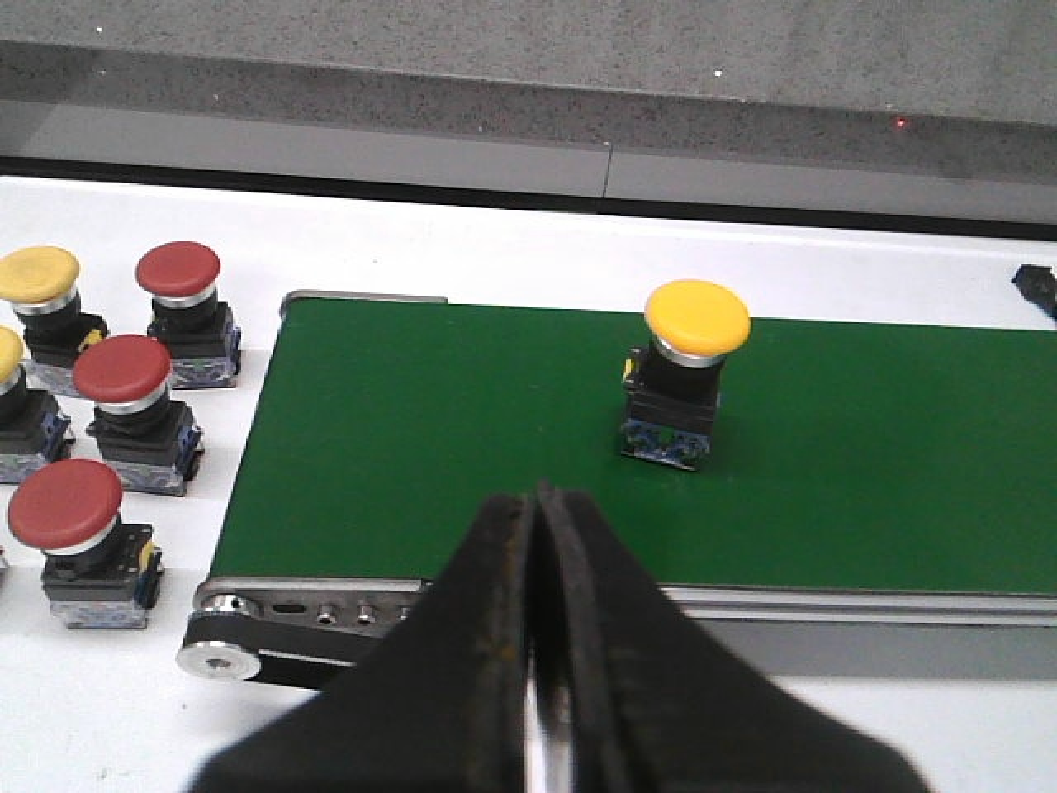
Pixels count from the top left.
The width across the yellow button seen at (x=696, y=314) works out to 3.7 cm.
